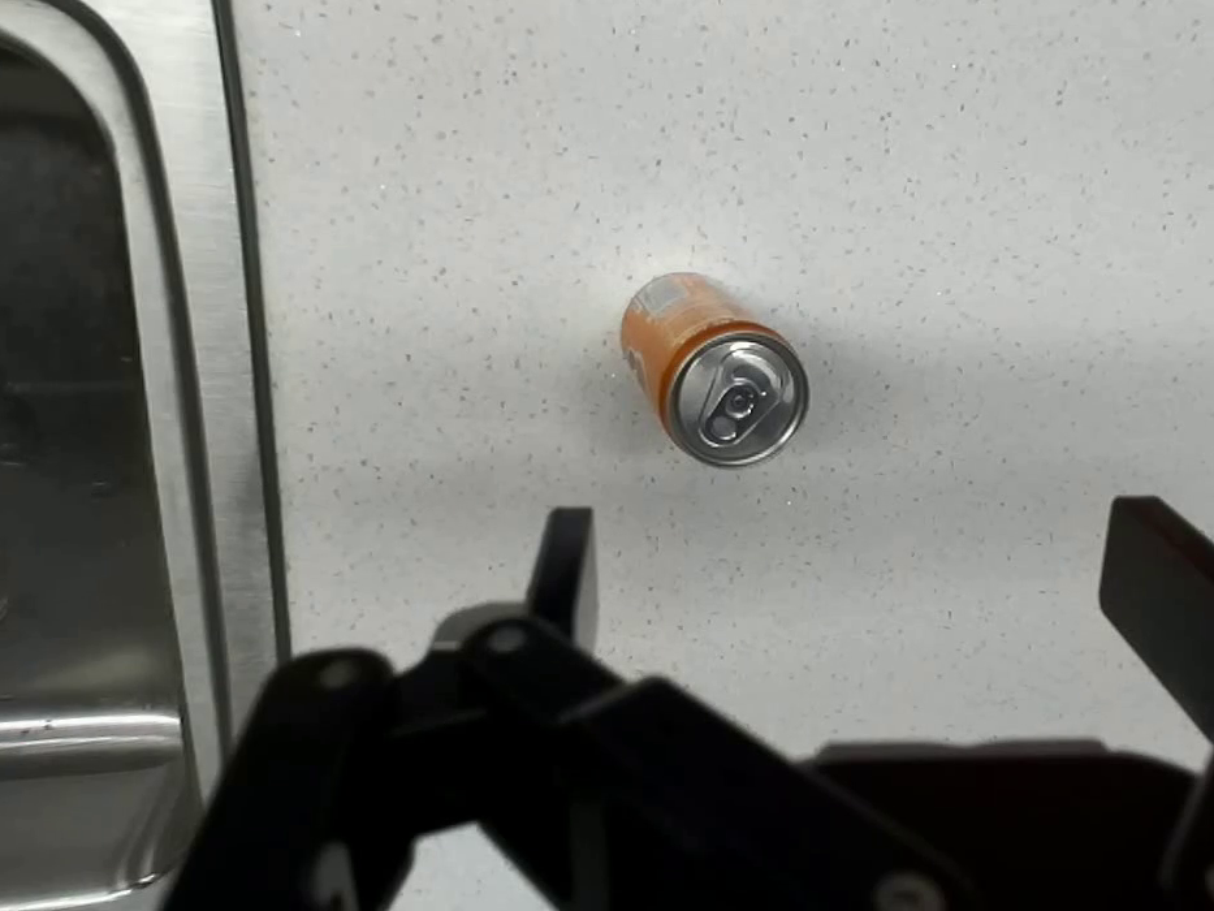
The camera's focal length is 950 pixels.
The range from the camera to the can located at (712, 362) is 34.1 cm.
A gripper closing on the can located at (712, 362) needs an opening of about 5.0 cm.
